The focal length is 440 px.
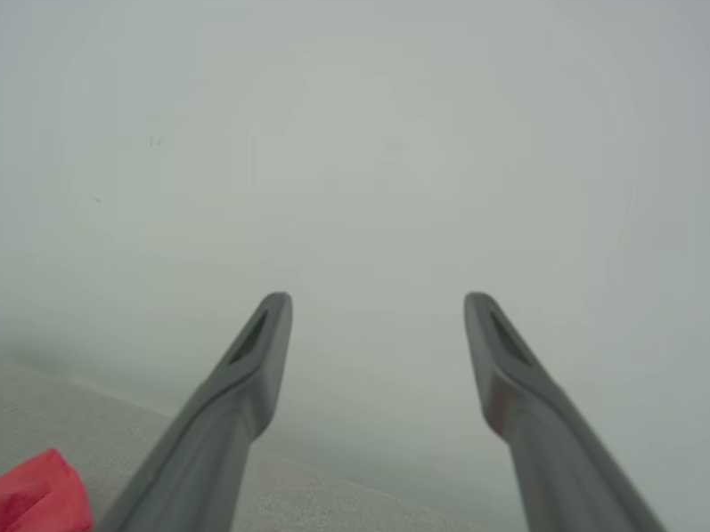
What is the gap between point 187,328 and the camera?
60.6 cm

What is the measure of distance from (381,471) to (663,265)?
41.7 cm

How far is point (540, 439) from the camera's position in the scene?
0.068 meters

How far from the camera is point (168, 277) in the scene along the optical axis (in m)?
0.593

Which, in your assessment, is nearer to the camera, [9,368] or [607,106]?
[607,106]

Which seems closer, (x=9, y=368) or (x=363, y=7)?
(x=363, y=7)

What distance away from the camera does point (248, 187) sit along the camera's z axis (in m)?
0.523

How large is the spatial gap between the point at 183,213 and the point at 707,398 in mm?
635

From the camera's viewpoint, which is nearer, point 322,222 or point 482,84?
point 482,84

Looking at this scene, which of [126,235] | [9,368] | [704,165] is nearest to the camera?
[704,165]

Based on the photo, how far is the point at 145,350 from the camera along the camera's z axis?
643mm

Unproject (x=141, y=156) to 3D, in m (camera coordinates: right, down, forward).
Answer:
(-0.270, -0.139, 0.558)

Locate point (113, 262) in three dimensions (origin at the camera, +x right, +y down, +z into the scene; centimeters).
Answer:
(-33.9, -0.4, 61.7)

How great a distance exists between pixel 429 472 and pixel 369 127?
43.2 centimetres

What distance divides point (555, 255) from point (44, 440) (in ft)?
1.689

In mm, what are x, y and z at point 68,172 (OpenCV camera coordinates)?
(-392, -129, 602)

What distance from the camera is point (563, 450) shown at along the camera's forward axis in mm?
65

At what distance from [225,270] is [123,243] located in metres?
0.162

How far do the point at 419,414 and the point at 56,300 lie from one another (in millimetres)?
578

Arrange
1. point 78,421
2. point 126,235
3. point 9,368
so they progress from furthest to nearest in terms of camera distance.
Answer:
point 126,235 > point 9,368 > point 78,421

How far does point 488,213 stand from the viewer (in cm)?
44.5

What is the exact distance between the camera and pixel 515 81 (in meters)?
0.409

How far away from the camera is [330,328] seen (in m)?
0.536
